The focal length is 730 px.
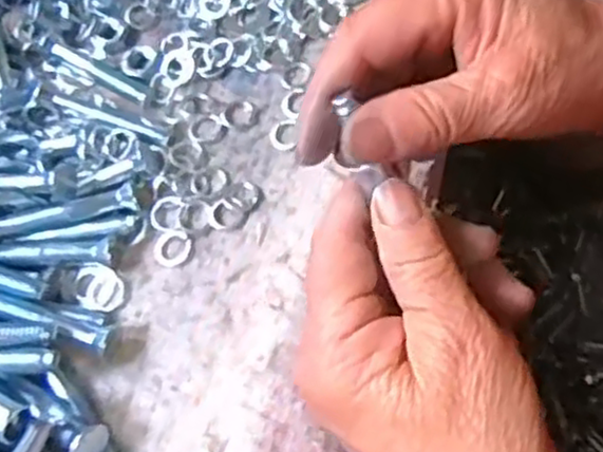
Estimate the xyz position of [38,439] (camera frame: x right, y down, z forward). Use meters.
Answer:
(-0.084, 0.068, 0.268)

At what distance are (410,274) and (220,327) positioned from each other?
0.308 feet

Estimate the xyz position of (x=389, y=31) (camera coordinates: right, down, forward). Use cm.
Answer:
(2.6, -5.8, 21.2)

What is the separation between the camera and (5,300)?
0.29 metres

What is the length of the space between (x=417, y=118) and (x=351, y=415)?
8.5 cm

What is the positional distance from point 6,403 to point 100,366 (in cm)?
3.2

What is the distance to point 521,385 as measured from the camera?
0.20m

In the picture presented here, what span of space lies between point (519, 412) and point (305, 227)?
0.12m

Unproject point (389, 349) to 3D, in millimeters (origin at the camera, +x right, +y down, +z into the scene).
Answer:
(26, 34, 211)

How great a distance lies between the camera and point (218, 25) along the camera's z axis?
0.33 metres

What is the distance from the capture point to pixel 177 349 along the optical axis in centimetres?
28.6

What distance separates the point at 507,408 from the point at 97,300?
0.17 m

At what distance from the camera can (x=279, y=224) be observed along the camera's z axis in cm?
29.1

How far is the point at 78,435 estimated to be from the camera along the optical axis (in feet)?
0.87

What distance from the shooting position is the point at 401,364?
20.9cm

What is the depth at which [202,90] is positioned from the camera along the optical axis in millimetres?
321

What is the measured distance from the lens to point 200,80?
323mm

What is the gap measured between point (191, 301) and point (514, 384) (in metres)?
0.13
